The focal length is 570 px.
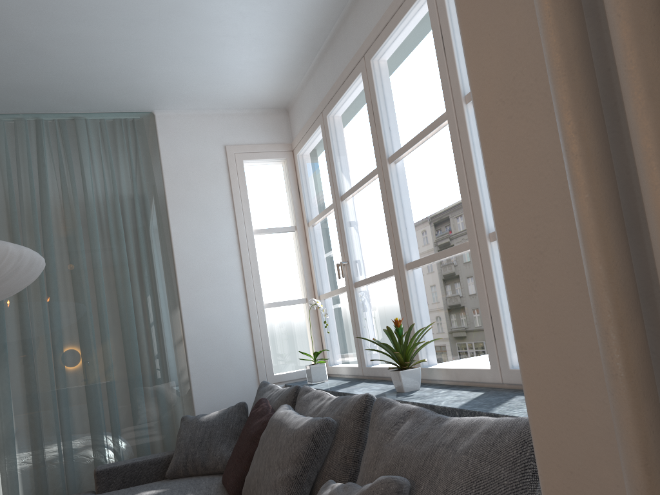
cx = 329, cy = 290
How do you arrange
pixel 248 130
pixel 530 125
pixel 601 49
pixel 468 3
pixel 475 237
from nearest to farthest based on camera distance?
pixel 601 49 → pixel 530 125 → pixel 468 3 → pixel 475 237 → pixel 248 130

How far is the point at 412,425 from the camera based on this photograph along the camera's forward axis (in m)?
1.56

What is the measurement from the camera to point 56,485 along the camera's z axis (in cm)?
344

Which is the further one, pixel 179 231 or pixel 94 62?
pixel 179 231

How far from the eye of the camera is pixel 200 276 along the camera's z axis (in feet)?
12.7

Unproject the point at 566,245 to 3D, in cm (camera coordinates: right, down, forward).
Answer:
(18, -3, 45)

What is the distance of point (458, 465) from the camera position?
4.06ft

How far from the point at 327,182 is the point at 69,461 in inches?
966

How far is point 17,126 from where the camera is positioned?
11.9 feet

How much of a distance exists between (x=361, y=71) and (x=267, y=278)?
28.8m

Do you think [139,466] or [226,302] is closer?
[139,466]

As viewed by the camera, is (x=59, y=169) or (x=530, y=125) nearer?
(x=530, y=125)

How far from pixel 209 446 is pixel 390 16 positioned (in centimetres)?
239

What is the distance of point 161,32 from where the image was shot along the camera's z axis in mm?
2971

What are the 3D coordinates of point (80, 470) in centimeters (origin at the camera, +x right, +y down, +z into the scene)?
(-153, 110, 349)

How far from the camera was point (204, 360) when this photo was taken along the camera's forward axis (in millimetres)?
3811

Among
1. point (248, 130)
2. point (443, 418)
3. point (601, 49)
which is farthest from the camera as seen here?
point (248, 130)

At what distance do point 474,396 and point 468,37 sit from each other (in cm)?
168

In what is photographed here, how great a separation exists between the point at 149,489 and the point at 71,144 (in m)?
2.24

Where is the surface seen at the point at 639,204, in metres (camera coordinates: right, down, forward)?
(0.21, -0.06, 0.38)

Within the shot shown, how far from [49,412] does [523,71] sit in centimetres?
366

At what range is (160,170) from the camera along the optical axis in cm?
387

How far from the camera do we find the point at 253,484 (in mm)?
2298
